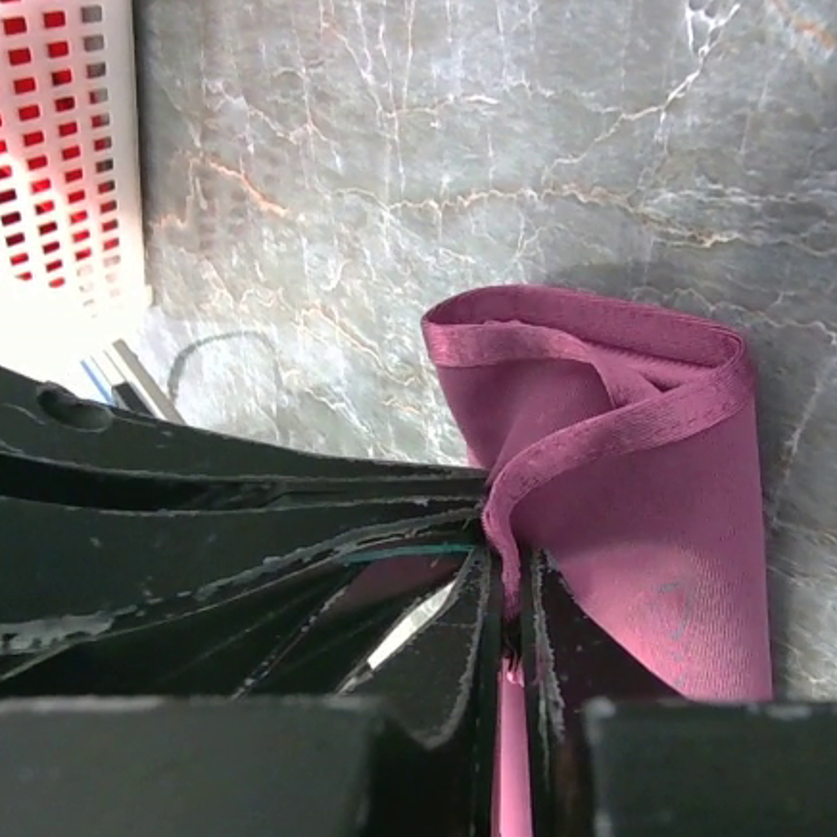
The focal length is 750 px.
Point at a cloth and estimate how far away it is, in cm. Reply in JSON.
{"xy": [667, 571], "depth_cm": 14.8}
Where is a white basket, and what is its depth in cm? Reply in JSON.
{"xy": [25, 154], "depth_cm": 27.9}
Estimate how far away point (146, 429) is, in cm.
10.9
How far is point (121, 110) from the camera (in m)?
0.30
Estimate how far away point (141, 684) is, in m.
0.11
